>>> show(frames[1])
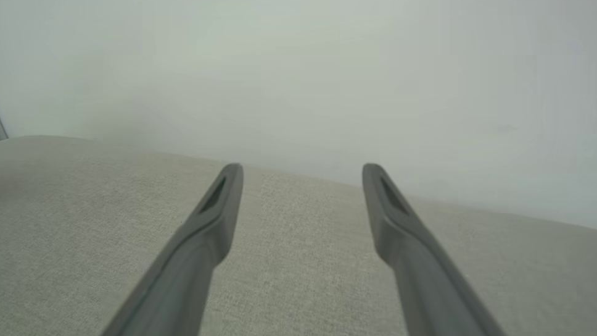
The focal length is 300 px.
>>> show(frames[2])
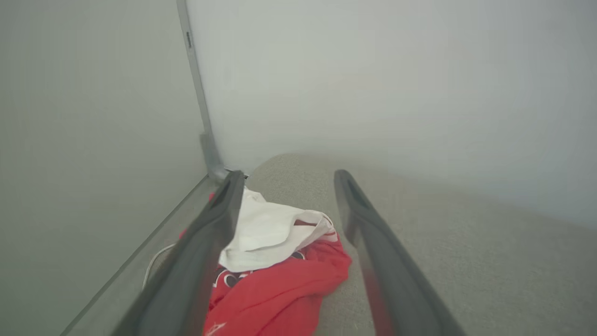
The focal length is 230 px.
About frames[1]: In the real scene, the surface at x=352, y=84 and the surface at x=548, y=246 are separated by 36.0 cm, point to point.
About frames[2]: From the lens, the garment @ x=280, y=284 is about 20.7 cm away.
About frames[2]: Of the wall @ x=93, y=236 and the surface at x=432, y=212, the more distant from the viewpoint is the wall @ x=93, y=236.
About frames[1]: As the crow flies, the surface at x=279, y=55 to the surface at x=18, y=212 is 43.9 cm.
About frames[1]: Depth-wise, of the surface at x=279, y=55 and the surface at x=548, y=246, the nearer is the surface at x=548, y=246.
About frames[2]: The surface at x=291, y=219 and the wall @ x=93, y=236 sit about 49.1 cm from each other.
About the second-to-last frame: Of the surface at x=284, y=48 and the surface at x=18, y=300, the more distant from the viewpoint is the surface at x=284, y=48.
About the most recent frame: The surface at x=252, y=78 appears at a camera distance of 61.1 cm.
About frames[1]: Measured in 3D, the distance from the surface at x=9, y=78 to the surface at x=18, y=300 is 79.5 cm.
